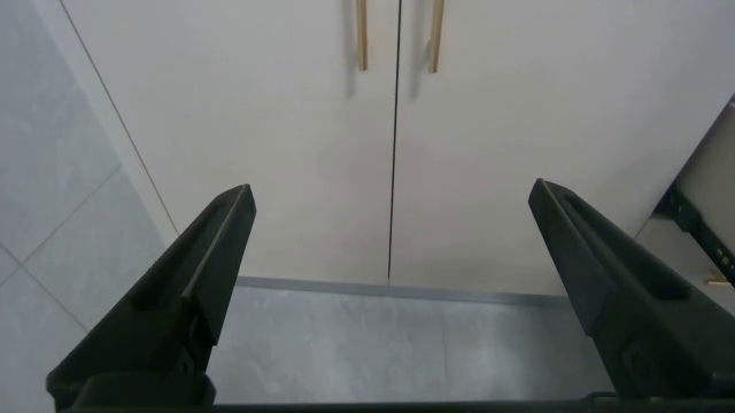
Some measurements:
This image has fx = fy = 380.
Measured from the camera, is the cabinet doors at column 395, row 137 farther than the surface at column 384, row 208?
no
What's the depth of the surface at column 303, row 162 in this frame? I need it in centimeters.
52.0 cm
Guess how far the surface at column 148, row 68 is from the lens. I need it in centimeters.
44.3 cm
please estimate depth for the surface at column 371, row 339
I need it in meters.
0.728 m
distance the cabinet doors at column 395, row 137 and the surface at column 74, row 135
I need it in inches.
16.2 in
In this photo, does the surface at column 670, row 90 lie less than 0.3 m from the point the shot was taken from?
no
